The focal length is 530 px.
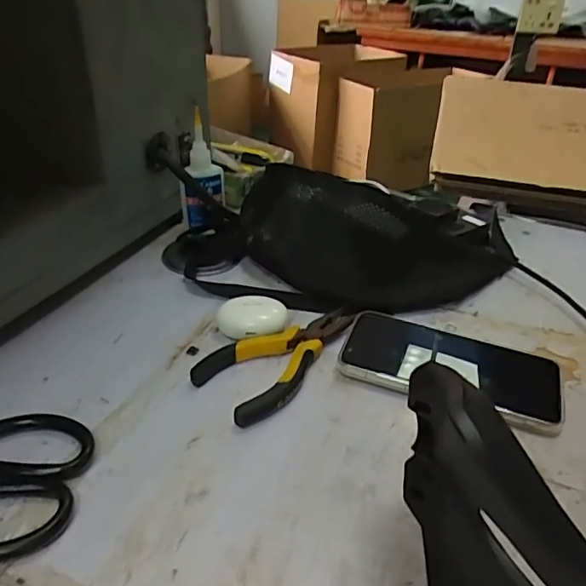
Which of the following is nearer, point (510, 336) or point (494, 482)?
point (494, 482)

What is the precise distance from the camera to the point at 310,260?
50.6cm

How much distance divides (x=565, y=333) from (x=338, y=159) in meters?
2.191

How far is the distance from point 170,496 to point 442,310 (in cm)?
28.5

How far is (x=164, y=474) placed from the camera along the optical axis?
1.089 ft

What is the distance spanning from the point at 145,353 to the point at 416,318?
0.775 ft

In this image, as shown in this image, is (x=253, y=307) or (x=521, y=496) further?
(x=253, y=307)

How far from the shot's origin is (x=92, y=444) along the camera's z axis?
0.348 metres

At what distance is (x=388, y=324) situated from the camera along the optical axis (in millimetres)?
448

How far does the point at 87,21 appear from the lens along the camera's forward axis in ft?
1.423

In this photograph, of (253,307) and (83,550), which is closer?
(83,550)

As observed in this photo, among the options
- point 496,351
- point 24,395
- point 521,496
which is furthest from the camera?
point 496,351

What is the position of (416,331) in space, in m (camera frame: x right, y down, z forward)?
(0.104, 0.032, 0.441)

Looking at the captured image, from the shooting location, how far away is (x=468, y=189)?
0.673 metres

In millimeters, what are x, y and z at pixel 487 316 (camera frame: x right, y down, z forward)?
(177, 21, 477)

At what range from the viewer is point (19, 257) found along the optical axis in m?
0.449

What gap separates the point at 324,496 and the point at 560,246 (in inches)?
17.23

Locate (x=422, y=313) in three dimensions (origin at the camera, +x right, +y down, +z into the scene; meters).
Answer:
(0.117, 0.019, 0.473)

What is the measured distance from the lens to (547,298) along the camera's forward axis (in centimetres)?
51.2

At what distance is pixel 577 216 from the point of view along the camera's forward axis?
654 mm

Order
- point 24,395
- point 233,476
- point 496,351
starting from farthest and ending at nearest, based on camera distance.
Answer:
1. point 496,351
2. point 24,395
3. point 233,476

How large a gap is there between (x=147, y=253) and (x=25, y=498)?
11.80 inches

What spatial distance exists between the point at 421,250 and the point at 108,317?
292 millimetres
